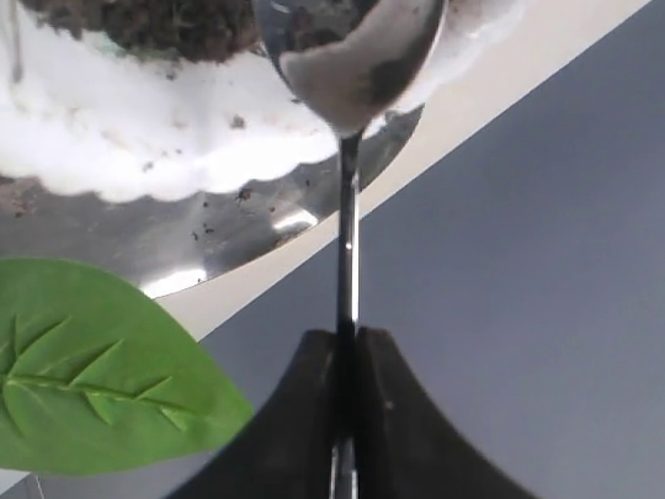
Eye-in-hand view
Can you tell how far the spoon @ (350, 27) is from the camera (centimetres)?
11.7cm.
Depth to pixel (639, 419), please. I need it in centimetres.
73.3cm.
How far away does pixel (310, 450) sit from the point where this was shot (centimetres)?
7.8cm.
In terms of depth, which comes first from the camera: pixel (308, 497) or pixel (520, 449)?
Pixel (308, 497).
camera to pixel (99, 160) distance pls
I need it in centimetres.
12.5cm.
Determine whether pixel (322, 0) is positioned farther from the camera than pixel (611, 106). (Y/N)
N.
